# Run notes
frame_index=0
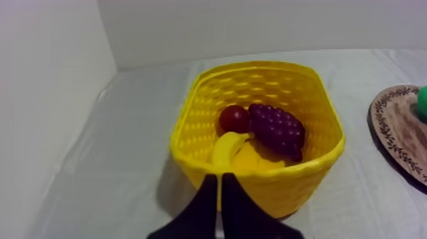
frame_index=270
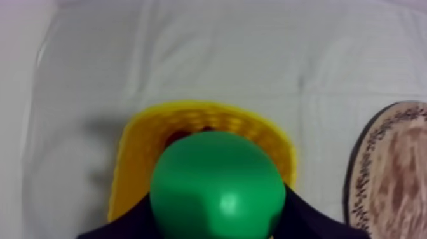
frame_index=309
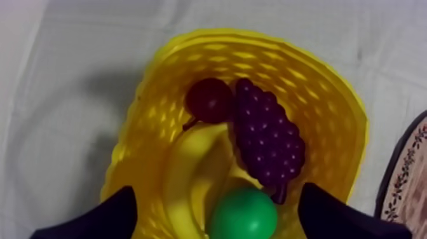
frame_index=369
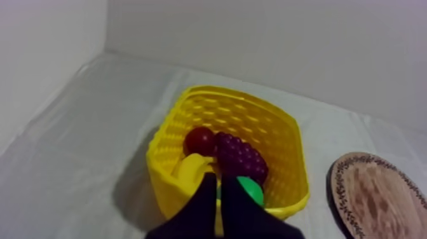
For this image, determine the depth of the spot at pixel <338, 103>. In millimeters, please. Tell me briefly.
721 millimetres.

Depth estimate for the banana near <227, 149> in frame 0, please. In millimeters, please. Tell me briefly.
Roughly 343 millimetres.

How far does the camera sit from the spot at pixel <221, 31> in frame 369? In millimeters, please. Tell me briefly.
Depth: 649 millimetres.

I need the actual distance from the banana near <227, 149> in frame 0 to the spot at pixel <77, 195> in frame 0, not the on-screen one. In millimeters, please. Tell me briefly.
Straight line: 277 millimetres.

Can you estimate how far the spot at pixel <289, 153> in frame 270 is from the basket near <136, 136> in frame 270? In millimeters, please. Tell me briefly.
About 182 millimetres apart.

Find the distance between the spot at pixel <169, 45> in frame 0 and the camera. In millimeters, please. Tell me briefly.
Its depth is about 695 millimetres.

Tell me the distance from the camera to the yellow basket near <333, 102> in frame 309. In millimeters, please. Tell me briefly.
About 210 millimetres.

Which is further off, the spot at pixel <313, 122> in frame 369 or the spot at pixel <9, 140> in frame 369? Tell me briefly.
That's the spot at pixel <313, 122> in frame 369.

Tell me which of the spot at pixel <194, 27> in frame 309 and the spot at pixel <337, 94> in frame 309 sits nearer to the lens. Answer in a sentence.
It looks like the spot at pixel <337, 94> in frame 309 is nearer.

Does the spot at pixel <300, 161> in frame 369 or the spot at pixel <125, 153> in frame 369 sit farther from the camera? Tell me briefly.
The spot at pixel <125, 153> in frame 369 sits farther back.

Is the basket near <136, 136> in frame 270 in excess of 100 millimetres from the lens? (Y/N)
Y

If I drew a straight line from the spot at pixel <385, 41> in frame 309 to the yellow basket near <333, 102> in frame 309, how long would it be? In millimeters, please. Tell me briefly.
186 millimetres

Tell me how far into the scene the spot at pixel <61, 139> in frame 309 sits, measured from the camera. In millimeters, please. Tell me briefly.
Estimated at 318 millimetres.

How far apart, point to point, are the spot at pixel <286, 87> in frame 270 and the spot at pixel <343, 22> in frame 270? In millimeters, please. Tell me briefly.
They're about 187 millimetres apart.

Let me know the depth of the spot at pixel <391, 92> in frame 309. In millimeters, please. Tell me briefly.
I'd say 278 millimetres.

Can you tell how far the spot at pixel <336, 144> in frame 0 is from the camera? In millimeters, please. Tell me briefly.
Looks like 219 millimetres.

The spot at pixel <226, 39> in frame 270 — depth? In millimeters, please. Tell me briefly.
It's roughly 401 millimetres from the lens.

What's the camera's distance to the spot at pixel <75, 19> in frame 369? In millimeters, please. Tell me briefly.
It's roughly 485 millimetres from the lens.

